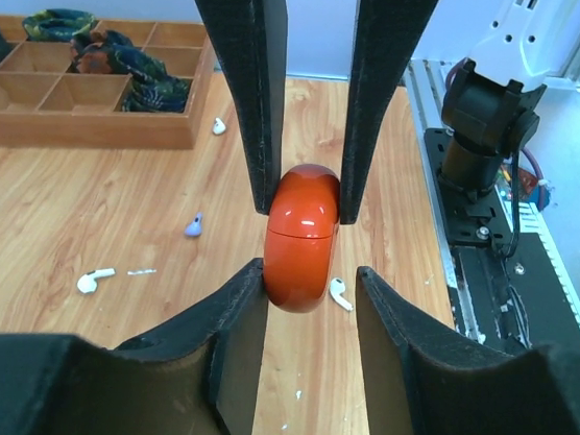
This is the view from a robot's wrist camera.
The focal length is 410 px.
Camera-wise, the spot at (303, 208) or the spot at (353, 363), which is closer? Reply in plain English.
The spot at (303, 208) is closest.

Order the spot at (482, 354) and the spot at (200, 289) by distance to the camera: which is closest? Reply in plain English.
That would be the spot at (482, 354).

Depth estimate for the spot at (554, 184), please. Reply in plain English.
It's about 492 mm away.

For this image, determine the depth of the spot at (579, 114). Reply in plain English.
It's about 601 mm away.

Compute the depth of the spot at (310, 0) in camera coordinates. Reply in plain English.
The spot at (310, 0) sits about 645 mm away.

